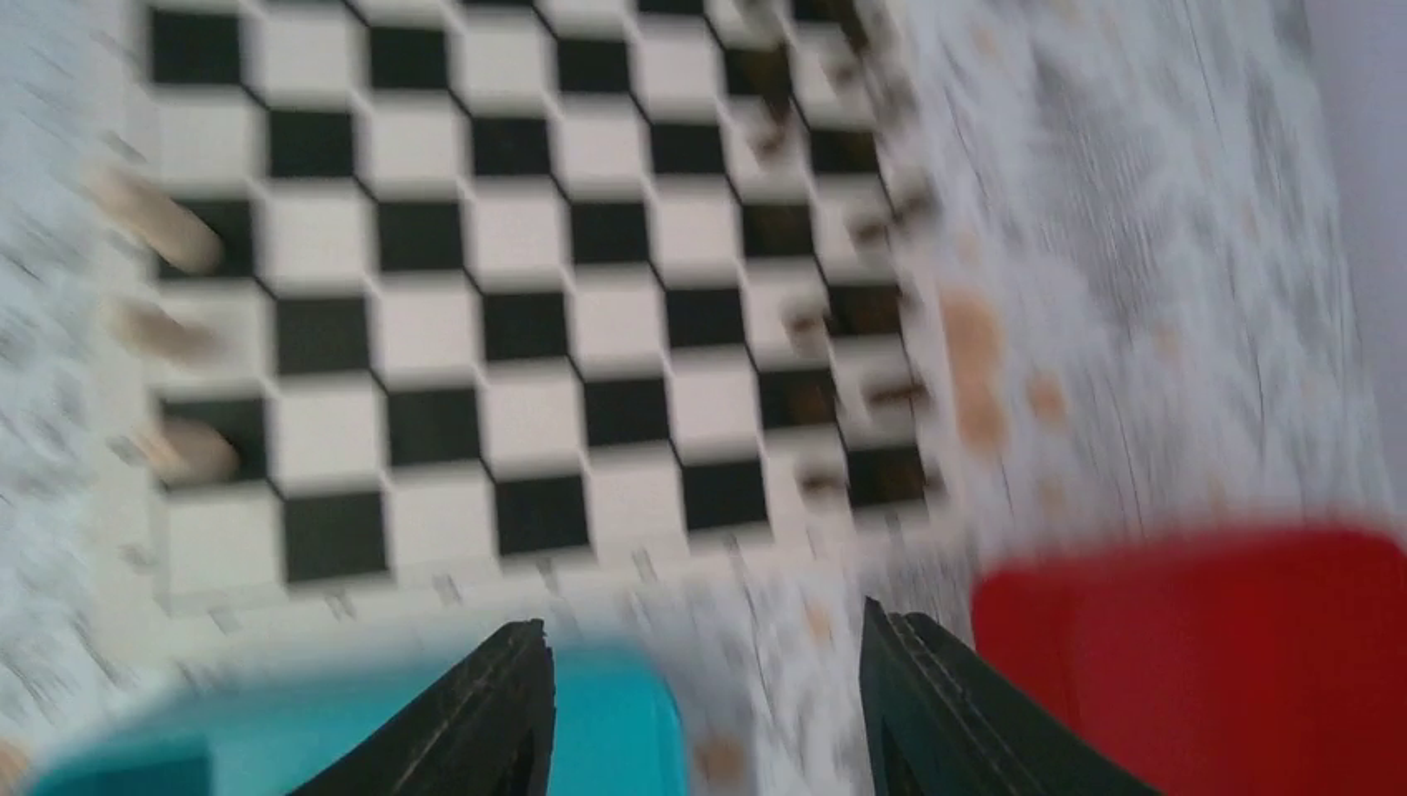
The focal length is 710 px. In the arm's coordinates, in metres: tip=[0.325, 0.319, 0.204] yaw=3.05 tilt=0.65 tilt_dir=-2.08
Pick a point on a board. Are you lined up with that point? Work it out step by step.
Board: pixel (535, 415)
Where the gripper would land, going straight down: (582, 559)
Error right in the image ≈ -0.020 m
Error up in the image ≈ 0.056 m
Image right, in the arm's axes = (cos(yaw), sin(yaw)) = (cos(3.05), sin(3.05)) = (-0.996, 0.091)
Image up, in the arm's axes = (-sin(yaw), cos(yaw)) = (-0.091, -0.996)
Move = error right × image right + error up × image up = -0.020 × (-0.996, 0.091) + 0.056 × (-0.091, -0.996) = (0.015, -0.058) m
Goal = tip + move = (0.325, 0.319) + (0.015, -0.058) = (0.340, 0.261) m
Length of the move = √(0.015² + (-0.058)²) = 0.060 m
Lined up (within 0.02 m)? 0.060 ≥ 0.02, so no
